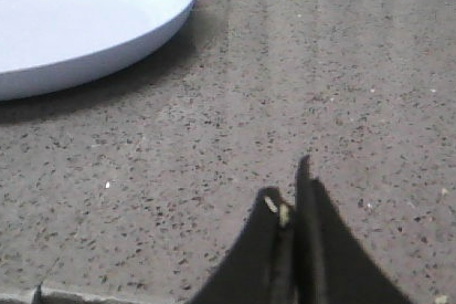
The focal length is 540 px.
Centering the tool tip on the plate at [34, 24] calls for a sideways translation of 184 millimeters left.
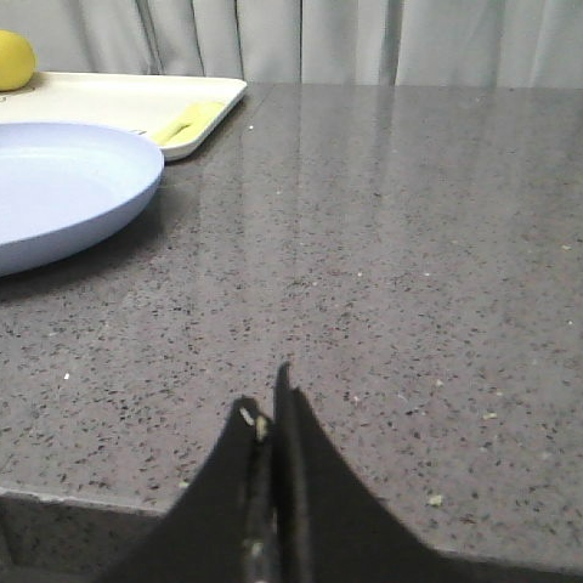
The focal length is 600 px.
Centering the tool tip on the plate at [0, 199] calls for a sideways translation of 175 millimeters left.
